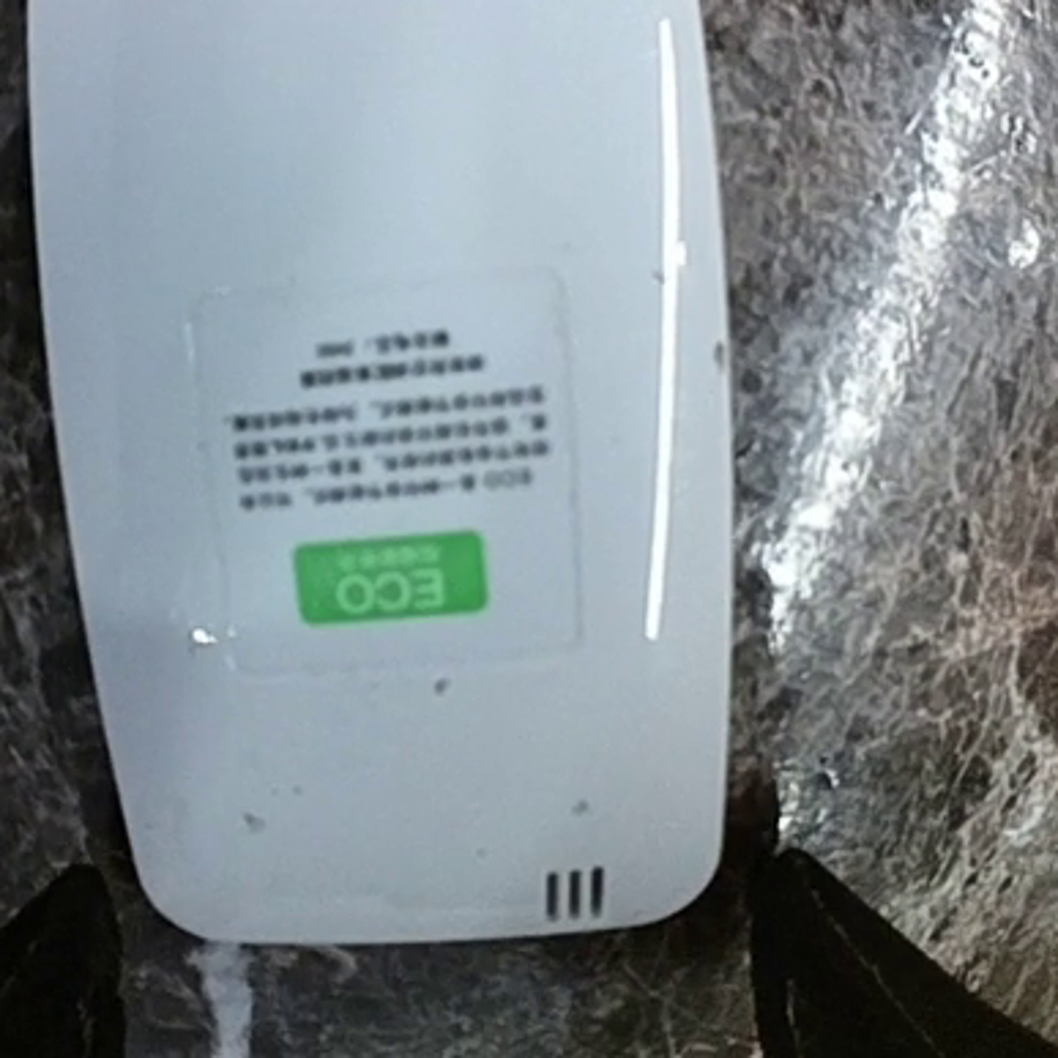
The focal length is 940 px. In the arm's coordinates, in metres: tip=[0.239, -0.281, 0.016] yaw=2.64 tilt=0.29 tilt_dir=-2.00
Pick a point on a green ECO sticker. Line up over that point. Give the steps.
Green ECO sticker: pixel (414, 578)
Spot straight below the gripper: (439, 896)
Error right in the picture ≈ -0.001 m
Error up in the picture ≈ 0.044 m
Picture right, in the arm's axes = (cos(yaw), sin(yaw)) = (cos(2.64), sin(2.64)) = (-0.877, 0.481)
Picture up, in the arm's axes = (-sin(yaw), cos(yaw)) = (-0.481, -0.877)
Move = error right × picture right + error up × picture up = -0.001 × (-0.877, 0.481) + 0.044 × (-0.481, -0.877) = (-0.020, -0.039) m
Target = tip + move = (0.239, -0.281) + (-0.020, -0.039) = (0.219, -0.320) m
Distance to move = √((-0.020)² + (-0.039)²) = 0.044 m
Already lined up (within 0.02 m)? 0.044 ≥ 0.02, so no
